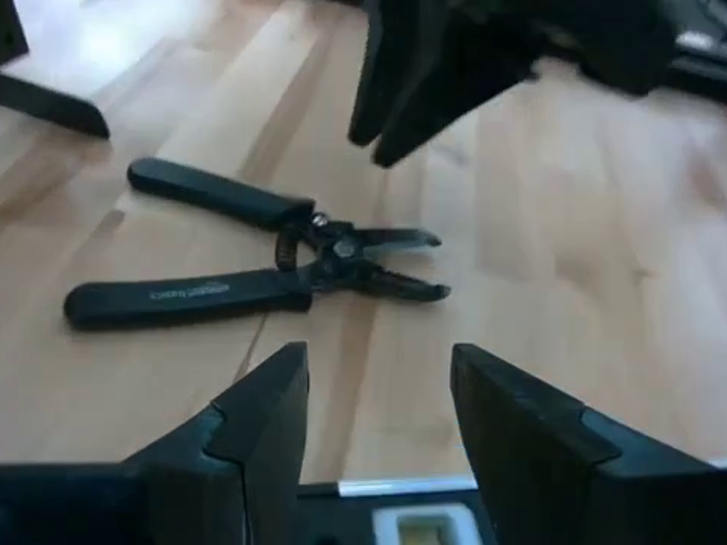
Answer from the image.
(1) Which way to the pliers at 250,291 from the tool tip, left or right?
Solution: Left
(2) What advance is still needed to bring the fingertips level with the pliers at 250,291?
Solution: 89 millimetres
